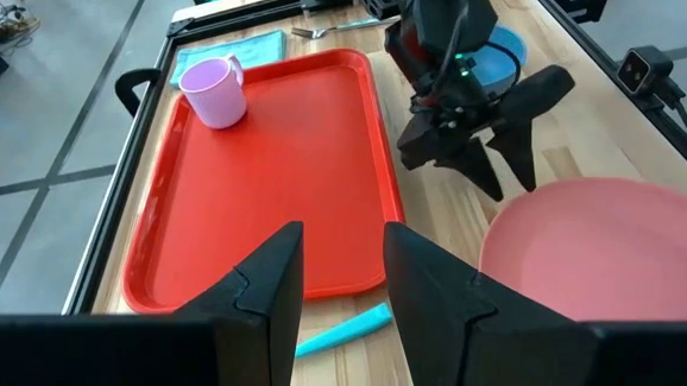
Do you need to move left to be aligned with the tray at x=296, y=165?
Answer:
Yep
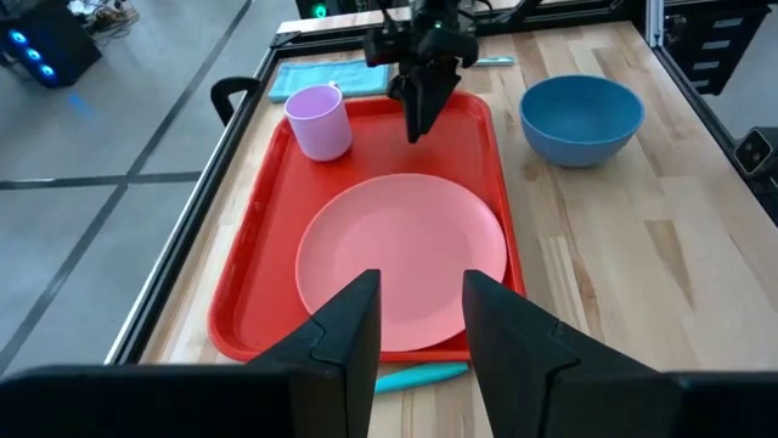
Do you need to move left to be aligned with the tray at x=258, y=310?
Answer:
Yep
